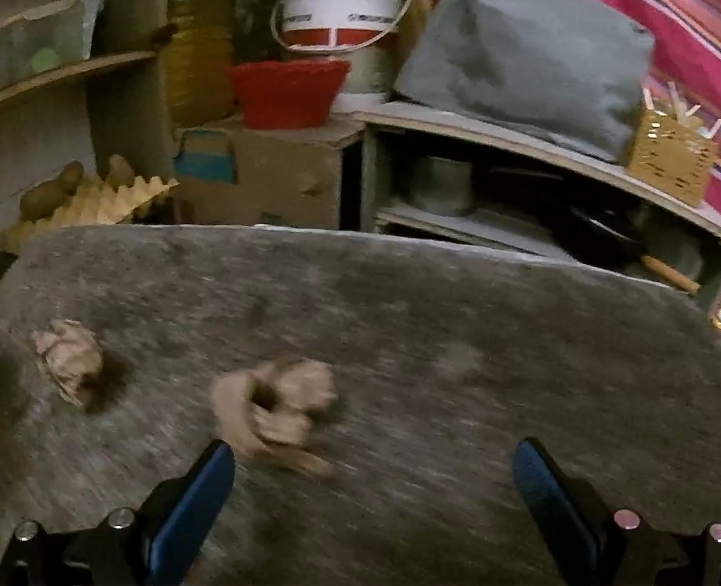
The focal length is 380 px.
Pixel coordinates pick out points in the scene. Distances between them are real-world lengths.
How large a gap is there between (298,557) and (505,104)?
74.1 cm

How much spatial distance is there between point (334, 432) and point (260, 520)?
0.056 meters

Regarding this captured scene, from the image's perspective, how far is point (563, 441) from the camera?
0.166 metres

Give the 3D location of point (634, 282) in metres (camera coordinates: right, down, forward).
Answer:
(0.261, -0.018, 0.294)

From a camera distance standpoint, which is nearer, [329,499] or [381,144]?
[329,499]

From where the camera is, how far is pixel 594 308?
0.259 meters

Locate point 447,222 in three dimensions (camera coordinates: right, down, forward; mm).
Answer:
(172, -143, 731)

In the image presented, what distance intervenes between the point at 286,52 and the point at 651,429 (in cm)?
90.8

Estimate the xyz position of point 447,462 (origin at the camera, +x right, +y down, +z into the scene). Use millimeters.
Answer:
(40, 78, 159)

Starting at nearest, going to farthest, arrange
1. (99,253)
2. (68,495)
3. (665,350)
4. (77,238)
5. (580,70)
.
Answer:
(68,495)
(665,350)
(99,253)
(77,238)
(580,70)

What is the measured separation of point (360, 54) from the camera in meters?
0.710

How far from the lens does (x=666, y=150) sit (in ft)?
1.493

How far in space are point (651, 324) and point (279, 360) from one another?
0.954 ft

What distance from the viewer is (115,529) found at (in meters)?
0.058

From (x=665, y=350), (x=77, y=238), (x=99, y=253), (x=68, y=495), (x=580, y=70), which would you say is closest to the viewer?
(x=68, y=495)

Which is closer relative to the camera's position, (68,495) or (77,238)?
(68,495)

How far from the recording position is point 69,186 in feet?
1.884

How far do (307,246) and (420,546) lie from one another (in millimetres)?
220

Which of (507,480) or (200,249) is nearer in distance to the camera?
(507,480)

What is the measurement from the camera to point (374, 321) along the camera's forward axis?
233 millimetres

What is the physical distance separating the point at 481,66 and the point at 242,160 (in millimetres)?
480

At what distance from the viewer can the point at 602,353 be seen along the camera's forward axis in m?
0.221

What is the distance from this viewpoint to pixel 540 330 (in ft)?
0.775
